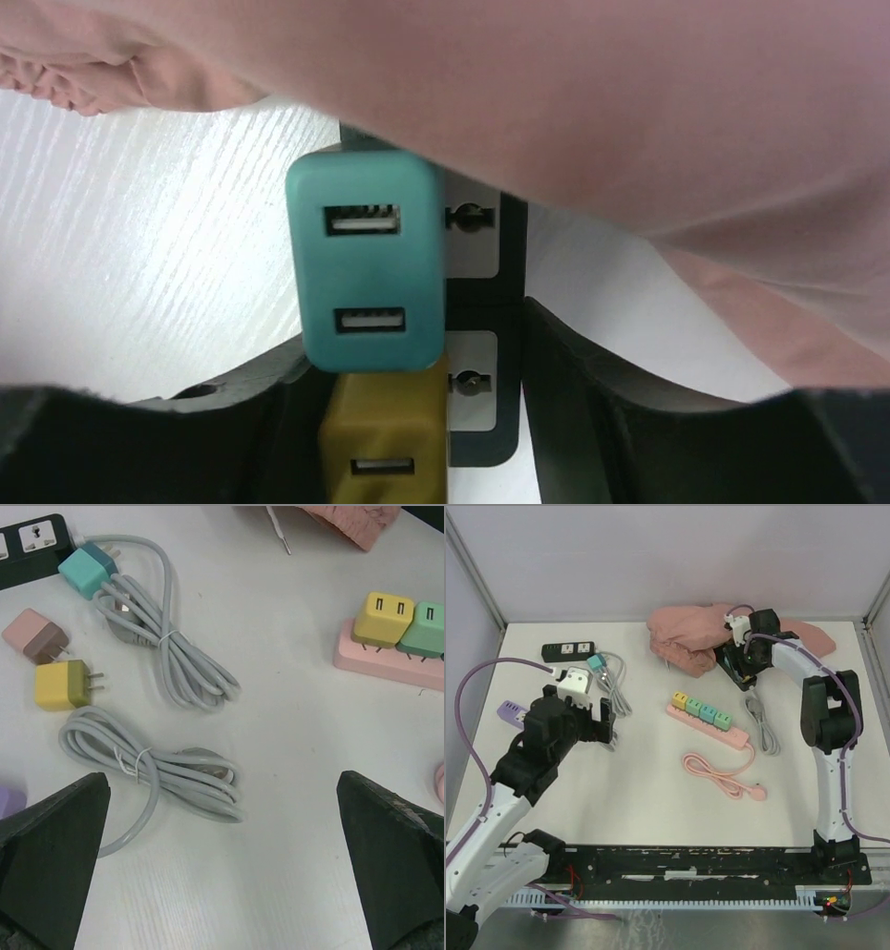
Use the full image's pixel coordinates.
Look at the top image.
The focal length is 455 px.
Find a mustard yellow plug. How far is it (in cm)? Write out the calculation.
Location: (383, 442)
Opposite edges: (321, 428), (446, 428)
Size in pixels = 446 - 321 = 125 px
True size ≈ 2.5 cm
Distance from the camera = focal length × true size / size in pixels = 455 × 2.5 / 125 = 9.1 cm
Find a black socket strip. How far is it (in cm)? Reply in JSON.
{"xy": [509, 263], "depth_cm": 11.9}
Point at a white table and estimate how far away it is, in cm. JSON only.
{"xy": [136, 243], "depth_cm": 15.7}
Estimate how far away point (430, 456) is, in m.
0.092
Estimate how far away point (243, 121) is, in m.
0.145
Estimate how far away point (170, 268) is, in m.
0.159
